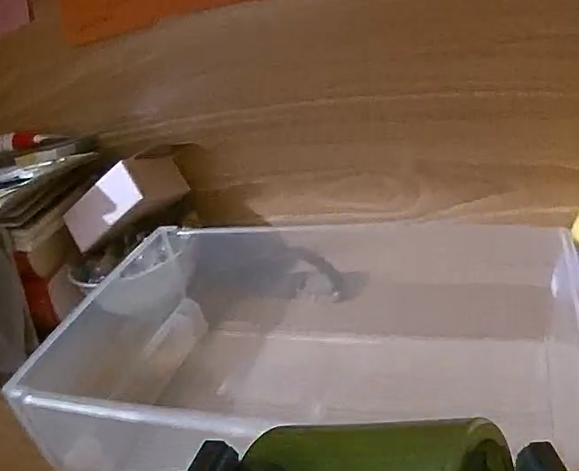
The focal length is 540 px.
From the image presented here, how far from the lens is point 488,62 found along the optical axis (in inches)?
12.88

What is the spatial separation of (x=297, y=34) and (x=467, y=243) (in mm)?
185

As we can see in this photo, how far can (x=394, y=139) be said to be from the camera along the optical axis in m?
0.37

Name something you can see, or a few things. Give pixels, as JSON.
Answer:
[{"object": "clear bin", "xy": [313, 350]}]

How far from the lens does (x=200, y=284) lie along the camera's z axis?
369 mm

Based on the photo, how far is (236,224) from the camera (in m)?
0.44

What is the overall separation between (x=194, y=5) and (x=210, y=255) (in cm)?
18.3

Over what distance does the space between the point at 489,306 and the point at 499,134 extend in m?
0.12

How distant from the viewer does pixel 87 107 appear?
43.1 centimetres

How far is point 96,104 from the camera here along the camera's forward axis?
1.403 ft

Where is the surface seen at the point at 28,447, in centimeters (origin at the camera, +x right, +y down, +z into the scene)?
(-17.3, 12.7, 30.2)

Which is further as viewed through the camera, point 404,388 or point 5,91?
point 5,91

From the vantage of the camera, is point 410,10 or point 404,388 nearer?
point 404,388

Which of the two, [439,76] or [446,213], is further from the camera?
[446,213]

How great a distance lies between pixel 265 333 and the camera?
0.36 meters

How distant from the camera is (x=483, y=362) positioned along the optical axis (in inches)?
11.50

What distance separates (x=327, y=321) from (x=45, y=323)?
228mm

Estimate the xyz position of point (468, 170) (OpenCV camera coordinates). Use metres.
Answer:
(0.124, -0.048, 0.364)
